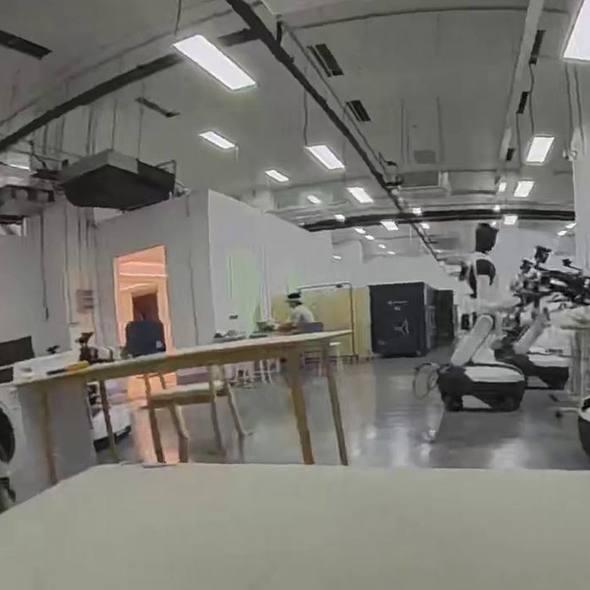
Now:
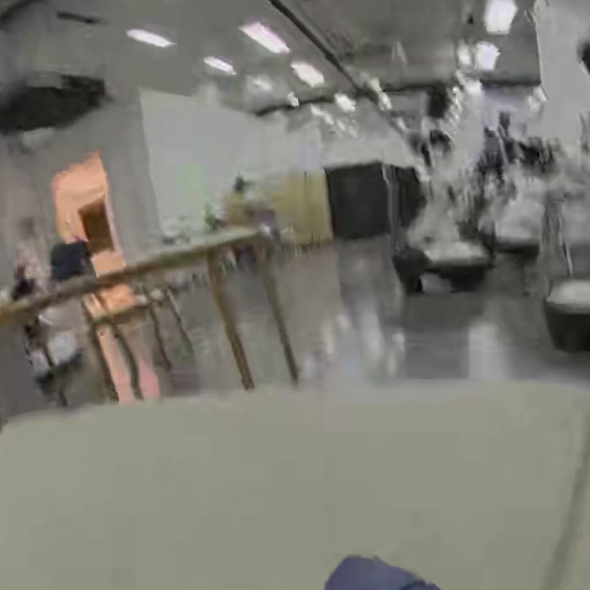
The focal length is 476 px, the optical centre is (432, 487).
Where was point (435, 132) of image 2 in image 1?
[483, 260]
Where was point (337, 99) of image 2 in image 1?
[382, 221]
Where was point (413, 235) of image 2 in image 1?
[455, 355]
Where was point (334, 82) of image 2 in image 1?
[381, 204]
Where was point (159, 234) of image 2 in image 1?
[211, 330]
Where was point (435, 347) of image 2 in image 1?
[472, 460]
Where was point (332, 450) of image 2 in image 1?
[435, 512]
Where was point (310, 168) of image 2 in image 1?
[356, 285]
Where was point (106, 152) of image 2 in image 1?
[168, 244]
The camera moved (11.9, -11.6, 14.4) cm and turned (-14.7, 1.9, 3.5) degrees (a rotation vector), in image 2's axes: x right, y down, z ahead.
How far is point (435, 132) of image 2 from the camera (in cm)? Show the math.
In image 1: (483, 260)
Lens distortion: too large to triangulate
Estimated depth: about 272.0 cm
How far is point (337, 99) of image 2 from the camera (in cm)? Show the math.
In image 1: (382, 221)
Lens distortion: too large to triangulate
Estimated depth: about 578.9 cm
